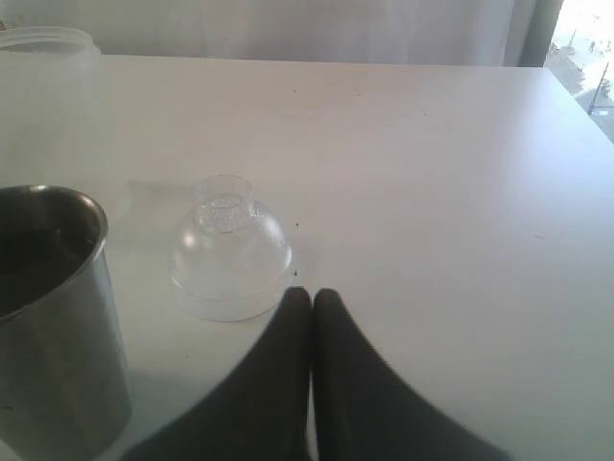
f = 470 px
Depth reading at point (44, 322)?
179 mm
Between point (82, 51) and point (389, 84), what's closest to the camera?
Point (82, 51)
For this image, determine the depth of point (126, 19).
770 mm
